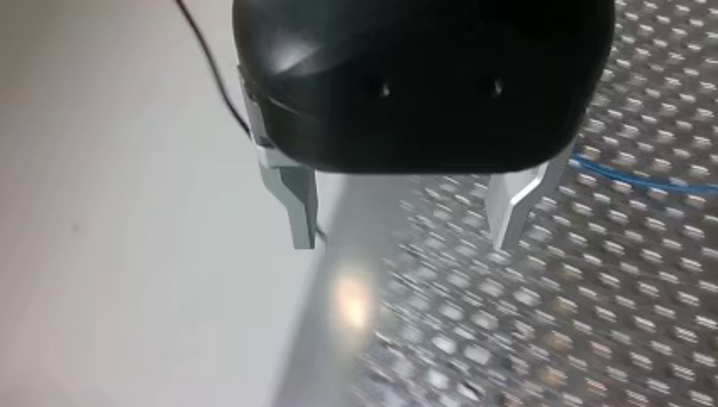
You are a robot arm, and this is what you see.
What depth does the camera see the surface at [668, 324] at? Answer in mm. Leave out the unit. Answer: 283
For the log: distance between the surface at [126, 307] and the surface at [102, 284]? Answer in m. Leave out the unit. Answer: 0.029
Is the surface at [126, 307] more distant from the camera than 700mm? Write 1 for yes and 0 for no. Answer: 0
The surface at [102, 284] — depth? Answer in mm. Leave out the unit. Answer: 371
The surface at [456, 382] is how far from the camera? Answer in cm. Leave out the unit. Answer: 29.5
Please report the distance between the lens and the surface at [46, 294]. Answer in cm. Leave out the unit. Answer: 37.8
